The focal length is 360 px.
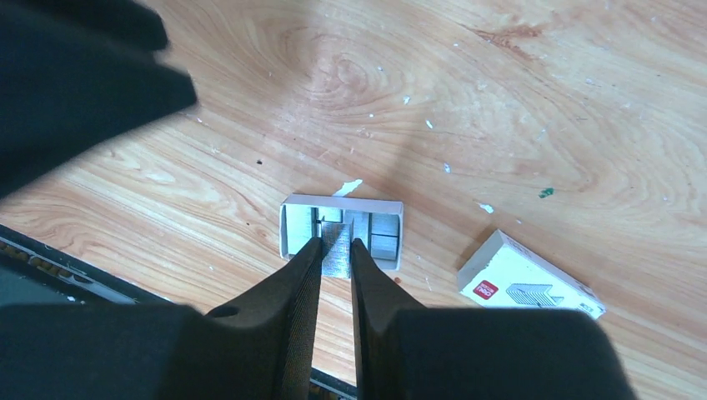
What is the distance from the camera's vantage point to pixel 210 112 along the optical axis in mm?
168

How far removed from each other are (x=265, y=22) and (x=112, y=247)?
159 millimetres

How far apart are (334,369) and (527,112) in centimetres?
17.6

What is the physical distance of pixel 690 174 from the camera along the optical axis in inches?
5.60

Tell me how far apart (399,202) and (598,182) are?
84 millimetres

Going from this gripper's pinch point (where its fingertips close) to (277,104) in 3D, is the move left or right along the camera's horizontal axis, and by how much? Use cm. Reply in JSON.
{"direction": "left", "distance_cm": 2.7}

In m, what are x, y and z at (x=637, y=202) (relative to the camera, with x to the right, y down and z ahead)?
(0.121, 0.002, 0.150)

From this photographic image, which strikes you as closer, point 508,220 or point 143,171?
point 508,220

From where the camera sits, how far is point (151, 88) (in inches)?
3.57

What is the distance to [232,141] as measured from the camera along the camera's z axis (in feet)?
0.56

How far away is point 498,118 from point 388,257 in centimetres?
7.6

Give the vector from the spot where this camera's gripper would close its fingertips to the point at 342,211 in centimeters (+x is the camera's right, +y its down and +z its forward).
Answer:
(0.2, -1.4, 0.8)

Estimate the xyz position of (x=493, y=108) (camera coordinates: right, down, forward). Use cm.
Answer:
(5.8, -3.7, 14.6)

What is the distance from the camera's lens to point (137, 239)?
20.5 centimetres

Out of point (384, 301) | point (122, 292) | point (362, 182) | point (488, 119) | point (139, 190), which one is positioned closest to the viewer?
point (384, 301)

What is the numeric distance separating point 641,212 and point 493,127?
0.07m

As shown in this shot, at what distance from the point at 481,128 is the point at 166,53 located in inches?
5.65

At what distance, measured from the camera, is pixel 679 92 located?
0.13 m

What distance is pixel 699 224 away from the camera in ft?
0.49

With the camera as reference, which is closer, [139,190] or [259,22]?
[259,22]

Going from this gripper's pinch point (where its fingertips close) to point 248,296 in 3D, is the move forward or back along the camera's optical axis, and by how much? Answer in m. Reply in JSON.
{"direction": "back", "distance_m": 0.063}

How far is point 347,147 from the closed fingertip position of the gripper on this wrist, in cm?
4.5

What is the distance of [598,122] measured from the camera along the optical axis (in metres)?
0.14

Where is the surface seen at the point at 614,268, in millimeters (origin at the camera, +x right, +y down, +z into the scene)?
(121, 32, 162)

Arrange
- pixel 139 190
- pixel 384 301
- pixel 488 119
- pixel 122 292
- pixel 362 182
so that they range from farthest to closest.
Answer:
pixel 122 292 > pixel 139 190 > pixel 362 182 > pixel 488 119 > pixel 384 301

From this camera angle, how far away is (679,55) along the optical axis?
0.422ft
